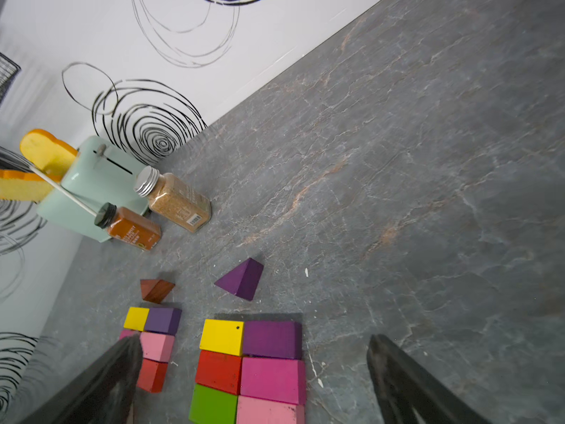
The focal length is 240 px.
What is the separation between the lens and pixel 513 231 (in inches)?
7.49

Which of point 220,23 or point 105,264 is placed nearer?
point 220,23

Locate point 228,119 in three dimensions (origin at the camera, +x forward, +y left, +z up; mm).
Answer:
(505, 120, 188)

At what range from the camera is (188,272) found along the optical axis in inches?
13.94

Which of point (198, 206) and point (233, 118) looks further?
point (233, 118)

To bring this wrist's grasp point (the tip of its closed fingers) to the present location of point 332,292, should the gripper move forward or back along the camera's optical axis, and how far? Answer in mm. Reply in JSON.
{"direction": "forward", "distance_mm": 139}

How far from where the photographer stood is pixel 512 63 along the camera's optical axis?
9.65 inches

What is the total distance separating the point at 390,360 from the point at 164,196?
0.32 m

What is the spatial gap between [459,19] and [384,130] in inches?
5.93

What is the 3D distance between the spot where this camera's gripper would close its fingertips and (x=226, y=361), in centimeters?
17.9

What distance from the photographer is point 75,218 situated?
46.2 cm

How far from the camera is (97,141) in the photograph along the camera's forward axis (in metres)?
0.43

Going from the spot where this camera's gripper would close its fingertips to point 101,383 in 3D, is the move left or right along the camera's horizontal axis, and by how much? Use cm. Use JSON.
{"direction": "left", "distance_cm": 4.4}

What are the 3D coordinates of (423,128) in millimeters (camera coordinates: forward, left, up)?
(262, -142, 80)

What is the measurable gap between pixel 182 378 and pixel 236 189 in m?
0.25

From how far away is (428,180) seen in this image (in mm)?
236

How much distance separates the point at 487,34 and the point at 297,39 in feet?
0.99

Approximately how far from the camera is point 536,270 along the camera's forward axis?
0.18 m

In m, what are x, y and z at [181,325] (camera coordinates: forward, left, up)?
(0.313, 0.141, -0.147)

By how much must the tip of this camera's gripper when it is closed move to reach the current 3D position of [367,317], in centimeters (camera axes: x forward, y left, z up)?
(11.5, -8.1, -3.2)

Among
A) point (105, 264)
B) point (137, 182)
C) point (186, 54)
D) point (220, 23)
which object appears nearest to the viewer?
point (137, 182)

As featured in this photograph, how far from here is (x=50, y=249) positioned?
66.7 centimetres

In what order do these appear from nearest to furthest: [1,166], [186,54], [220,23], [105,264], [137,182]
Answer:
[137,182] < [220,23] < [186,54] < [105,264] < [1,166]

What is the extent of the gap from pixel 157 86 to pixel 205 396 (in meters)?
0.57

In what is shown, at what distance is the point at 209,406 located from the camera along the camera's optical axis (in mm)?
227

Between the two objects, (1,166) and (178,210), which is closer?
(178,210)

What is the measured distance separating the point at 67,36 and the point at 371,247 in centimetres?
66.0
